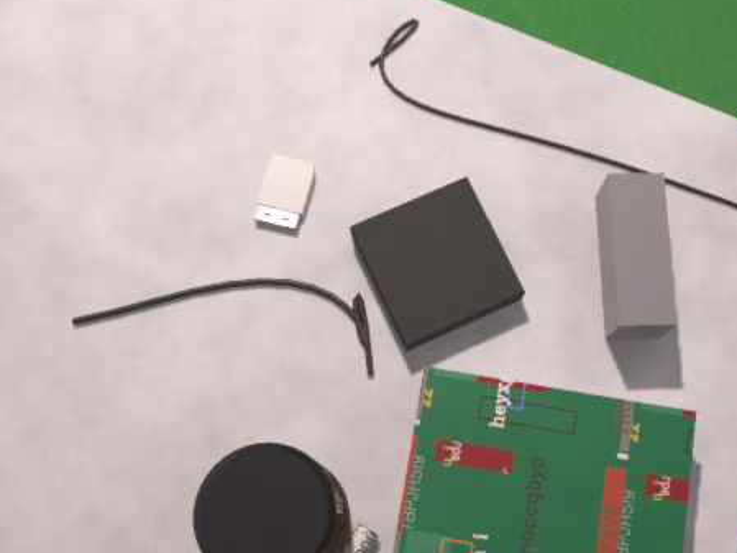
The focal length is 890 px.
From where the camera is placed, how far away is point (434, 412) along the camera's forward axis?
0.542 metres

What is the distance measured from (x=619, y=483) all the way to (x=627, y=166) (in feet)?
0.737

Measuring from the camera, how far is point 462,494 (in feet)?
1.731

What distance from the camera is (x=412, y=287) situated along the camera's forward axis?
58.1 centimetres

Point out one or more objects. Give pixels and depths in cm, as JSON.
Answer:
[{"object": "block", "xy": [636, 256], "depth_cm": 55.7}, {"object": "box", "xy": [437, 263], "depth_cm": 58.5}, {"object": "can", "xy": [270, 516], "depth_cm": 45.8}]

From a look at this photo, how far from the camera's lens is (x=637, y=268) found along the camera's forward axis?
55.5 centimetres

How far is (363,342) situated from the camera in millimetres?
589

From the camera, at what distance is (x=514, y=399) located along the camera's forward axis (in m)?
0.542

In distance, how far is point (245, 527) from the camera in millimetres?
457

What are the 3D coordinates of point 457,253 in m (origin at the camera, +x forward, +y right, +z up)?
(0.586, 0.059, 0.015)

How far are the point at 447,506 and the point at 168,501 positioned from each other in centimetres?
17.9

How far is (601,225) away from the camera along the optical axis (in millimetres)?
594

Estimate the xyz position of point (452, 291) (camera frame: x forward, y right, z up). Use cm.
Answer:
(57.9, 5.5, -1.0)
